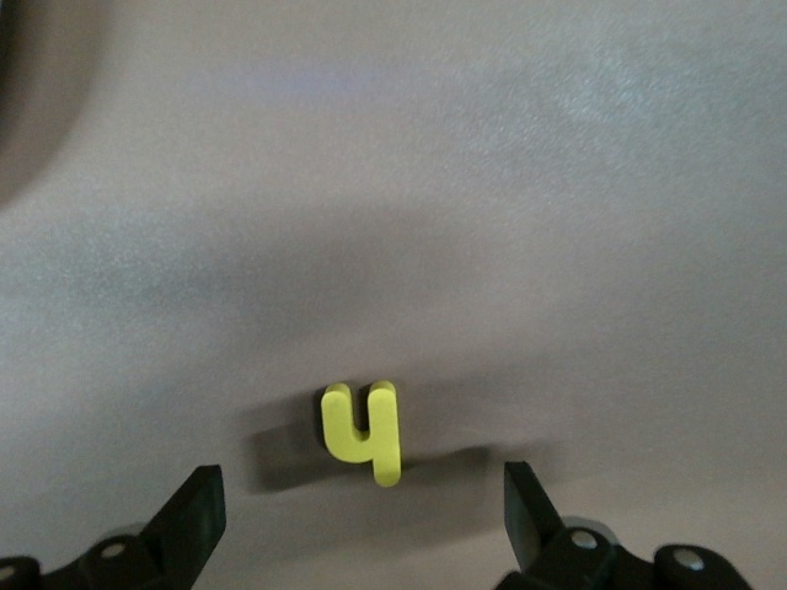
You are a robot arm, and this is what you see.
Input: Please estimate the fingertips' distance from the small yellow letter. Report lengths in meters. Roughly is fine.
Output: 0.02
